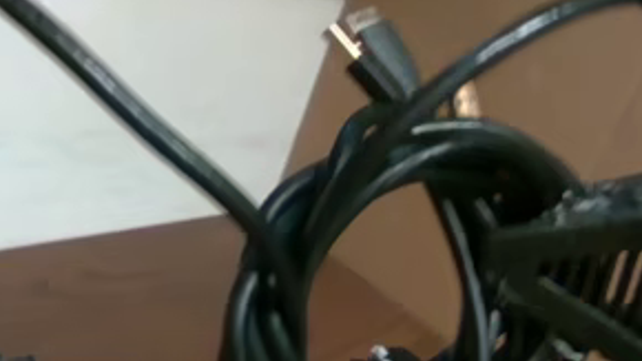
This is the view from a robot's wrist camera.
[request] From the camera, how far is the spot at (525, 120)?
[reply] I'd say 93 cm.
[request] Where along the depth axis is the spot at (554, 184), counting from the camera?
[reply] It's about 22 cm away.
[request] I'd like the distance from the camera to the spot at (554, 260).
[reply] Approximately 21 cm.
